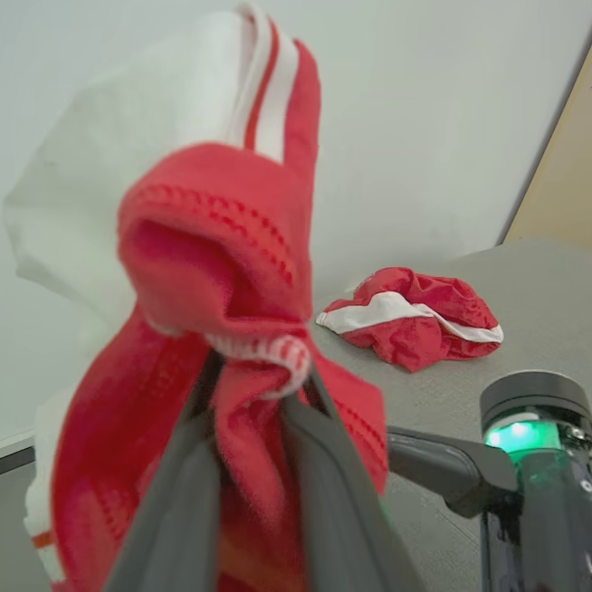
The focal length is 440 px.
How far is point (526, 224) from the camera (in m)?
1.402
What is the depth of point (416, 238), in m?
1.240
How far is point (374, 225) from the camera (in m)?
1.079
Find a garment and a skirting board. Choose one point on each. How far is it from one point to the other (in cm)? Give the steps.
Garment: at (417, 316), depth: about 54.0 cm
Skirting board: at (7, 453), depth: about 72.1 cm
Offset across the image: about 64.8 cm
Depth offset = 72.1 - 54.0 = 18.1 cm
Total distance = sqrt(offset across the image^2 + depth offset^2) = sqrt(64.8^2 + 18.1^2) = 67.3 cm
